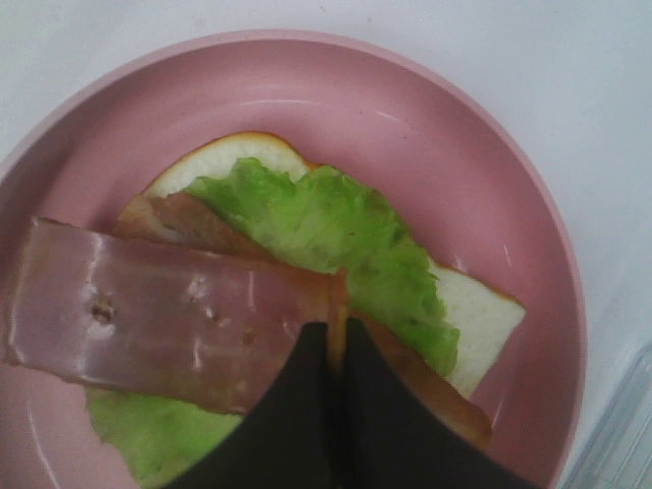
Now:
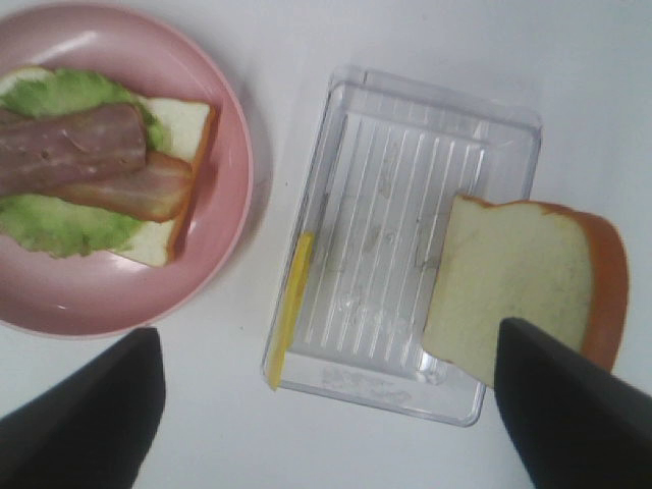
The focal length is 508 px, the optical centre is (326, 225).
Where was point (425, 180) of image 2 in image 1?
out of view
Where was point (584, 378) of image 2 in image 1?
on the gripper
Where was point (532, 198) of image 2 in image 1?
out of view
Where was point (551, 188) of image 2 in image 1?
out of view
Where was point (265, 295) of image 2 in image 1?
out of view
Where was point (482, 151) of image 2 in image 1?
out of view
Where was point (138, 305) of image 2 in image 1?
out of view
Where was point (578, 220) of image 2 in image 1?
out of view
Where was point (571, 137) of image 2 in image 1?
out of view
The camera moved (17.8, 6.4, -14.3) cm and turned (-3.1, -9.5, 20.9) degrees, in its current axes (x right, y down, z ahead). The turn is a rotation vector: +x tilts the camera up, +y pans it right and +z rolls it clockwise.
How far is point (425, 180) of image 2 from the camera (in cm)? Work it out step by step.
Match in image 1: out of view, so can't triangulate
Depth ≈ 34.4 cm
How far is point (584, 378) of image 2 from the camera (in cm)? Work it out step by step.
Match in image 1: it moves with the camera, so can't triangulate
Depth ≈ 8.9 cm
